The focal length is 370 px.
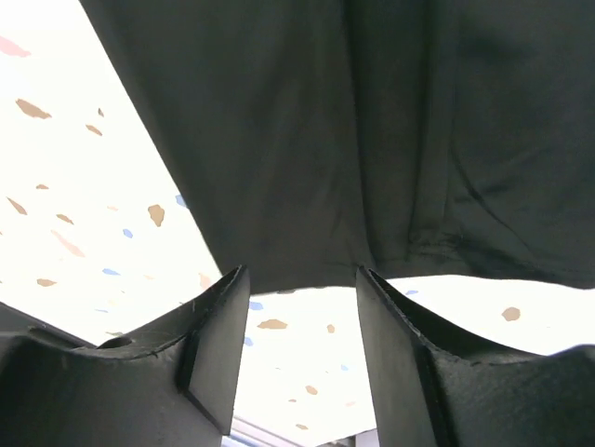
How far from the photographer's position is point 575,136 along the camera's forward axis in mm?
163

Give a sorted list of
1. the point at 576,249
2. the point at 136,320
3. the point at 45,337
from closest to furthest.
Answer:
the point at 576,249
the point at 136,320
the point at 45,337

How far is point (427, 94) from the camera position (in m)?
0.161

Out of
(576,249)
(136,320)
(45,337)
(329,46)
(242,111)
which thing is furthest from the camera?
(45,337)

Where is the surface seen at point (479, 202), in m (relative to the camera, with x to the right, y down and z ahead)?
(0.092, -0.014, 0.193)

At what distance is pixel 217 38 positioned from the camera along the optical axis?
0.155m

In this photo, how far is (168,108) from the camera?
0.178 meters

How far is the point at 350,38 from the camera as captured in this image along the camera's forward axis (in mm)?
149

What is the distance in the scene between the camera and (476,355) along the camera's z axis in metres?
0.067

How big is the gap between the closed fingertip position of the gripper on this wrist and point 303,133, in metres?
0.071

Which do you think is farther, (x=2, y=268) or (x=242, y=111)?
(x=2, y=268)

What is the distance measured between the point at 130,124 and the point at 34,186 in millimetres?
89

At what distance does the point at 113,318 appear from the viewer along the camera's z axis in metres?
0.310

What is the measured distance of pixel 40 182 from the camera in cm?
22.0

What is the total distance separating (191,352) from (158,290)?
222mm

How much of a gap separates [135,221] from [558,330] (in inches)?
11.60

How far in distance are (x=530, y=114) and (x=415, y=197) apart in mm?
64

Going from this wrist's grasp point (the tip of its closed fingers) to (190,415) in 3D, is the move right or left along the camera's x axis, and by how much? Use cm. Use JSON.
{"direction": "left", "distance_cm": 2.2}

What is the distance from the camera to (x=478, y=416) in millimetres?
52

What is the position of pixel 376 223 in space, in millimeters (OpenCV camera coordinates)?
(41, -4, 210)

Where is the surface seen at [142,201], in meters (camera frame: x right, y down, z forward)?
(-0.098, -0.017, 0.220)

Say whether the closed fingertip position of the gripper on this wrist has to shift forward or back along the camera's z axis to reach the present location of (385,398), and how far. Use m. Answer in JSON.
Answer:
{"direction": "back", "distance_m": 0.053}

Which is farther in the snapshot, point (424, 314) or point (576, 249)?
point (576, 249)

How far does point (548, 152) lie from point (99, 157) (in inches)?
9.12

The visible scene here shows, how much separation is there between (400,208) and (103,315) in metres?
0.262

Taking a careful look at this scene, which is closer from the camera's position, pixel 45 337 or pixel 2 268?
pixel 2 268

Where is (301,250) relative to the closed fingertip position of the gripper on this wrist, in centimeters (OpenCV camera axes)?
(-0.1, -0.4, 8.2)
